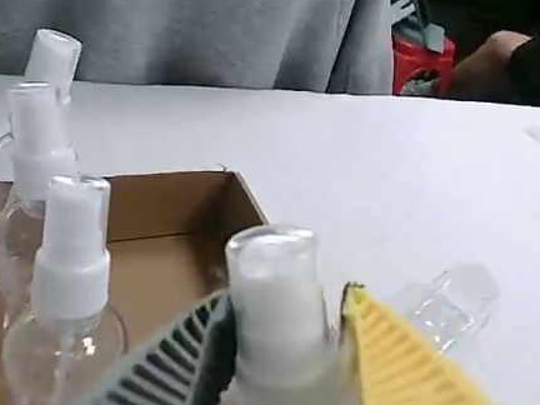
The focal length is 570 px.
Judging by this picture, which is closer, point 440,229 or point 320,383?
point 320,383

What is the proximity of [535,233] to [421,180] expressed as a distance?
0.096 metres

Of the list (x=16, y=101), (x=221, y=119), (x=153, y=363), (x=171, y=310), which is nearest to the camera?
(x=153, y=363)

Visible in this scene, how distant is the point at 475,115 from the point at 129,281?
38.6 cm

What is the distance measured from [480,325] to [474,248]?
7.0 centimetres

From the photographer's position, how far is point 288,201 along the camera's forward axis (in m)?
0.394

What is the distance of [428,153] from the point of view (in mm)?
479

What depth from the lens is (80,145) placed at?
393 millimetres

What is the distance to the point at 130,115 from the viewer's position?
0.428m

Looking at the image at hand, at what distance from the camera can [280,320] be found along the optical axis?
113 millimetres

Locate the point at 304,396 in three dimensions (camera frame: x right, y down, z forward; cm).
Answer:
(0.7, 4.0, 12.0)

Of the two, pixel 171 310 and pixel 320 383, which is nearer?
pixel 320 383

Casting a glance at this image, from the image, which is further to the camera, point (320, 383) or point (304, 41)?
point (304, 41)

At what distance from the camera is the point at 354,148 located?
45.7 centimetres

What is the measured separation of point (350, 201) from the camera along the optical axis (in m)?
0.409

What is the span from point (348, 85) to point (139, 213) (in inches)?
12.78

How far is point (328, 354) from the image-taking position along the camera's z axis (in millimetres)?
119

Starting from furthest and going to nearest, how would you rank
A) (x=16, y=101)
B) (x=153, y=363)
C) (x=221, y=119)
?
(x=221, y=119) → (x=16, y=101) → (x=153, y=363)

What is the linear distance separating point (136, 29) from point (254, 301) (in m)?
0.409

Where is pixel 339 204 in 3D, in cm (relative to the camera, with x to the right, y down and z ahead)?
(4.9, 0.1, 40.4)

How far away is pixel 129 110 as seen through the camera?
43.1cm

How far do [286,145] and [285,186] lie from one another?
0.047 m

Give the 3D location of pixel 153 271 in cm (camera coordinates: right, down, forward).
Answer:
(-6.5, 3.8, 31.7)
